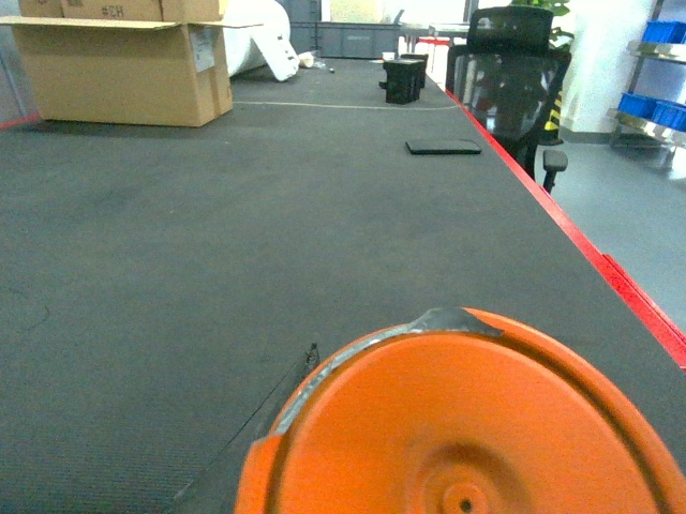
Of pixel (x=440, y=157) and the mat at (x=215, y=237), which one is farther from the camera?
Answer:
pixel (x=440, y=157)
pixel (x=140, y=403) vs pixel (x=605, y=313), which is further away
Answer:
pixel (x=605, y=313)
Please report the distance between the lens and pixel (x=392, y=170). (in millimetres)
Answer:
886
What is the depth value of pixel (x=407, y=135) (millimetres)?
Answer:
1124
how far away is pixel (x=433, y=227) from the camera in this shot
(in millimetres)
Answer:
661
Find the depth of pixel (x=296, y=267). (in millimetres)
Answer:
547
